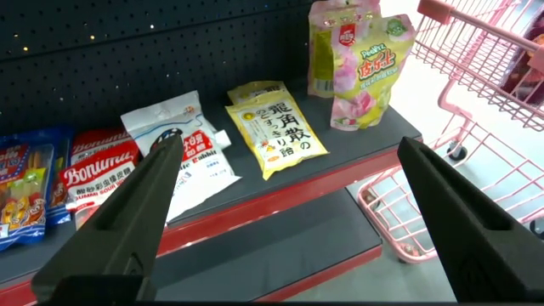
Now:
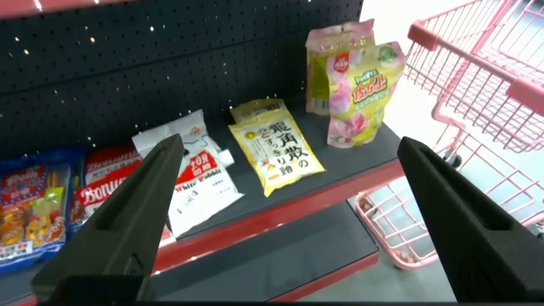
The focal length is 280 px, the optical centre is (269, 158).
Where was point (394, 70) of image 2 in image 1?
[403, 45]
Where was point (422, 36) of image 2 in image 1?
[433, 7]
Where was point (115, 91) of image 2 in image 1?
[102, 66]
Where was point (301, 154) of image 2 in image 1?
[302, 135]
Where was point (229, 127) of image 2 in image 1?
[226, 108]
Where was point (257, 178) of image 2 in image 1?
[255, 160]
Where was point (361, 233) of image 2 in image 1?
[364, 225]
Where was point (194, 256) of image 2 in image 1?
[188, 242]
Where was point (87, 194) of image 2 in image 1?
[71, 175]
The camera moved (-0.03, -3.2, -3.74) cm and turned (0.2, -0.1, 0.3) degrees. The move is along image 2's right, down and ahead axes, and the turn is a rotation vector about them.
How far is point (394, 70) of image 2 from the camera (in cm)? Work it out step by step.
In image 1: (403, 45)
Lens distortion: small
Corrected for the turn = (403, 45) rotated by (-0.2, 0.1, -0.3) degrees = (403, 45)
Shift in y = 45 - 70 = -25 px
Pixels from centre = 45 - 158 = -113 px
Depth = (focal length * move down - pixels from centre * move ahead) / shift = (280 * (-3.2) - (-113) * (-3.74)) / (-25) = (-896 - 422.62) / (-25) = -1318.62 / (-25) = 52.7 cm
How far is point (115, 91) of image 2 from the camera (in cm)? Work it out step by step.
In image 1: (102, 66)
Lens distortion: small
Corrected for the turn = (102, 66) rotated by (-0.2, 0.1, -0.3) degrees = (102, 68)
Shift in y = 68 - 91 = -23 px
Pixels from centre = 68 - 158 = -90 px
Depth = (focal length * move down - pixels from centre * move ahead) / shift = (280 * (-3.2) - (-90) * (-3.74)) / (-23) = (-896 - 336.6) / (-23) = -1232.6 / (-23) = 53.6 cm
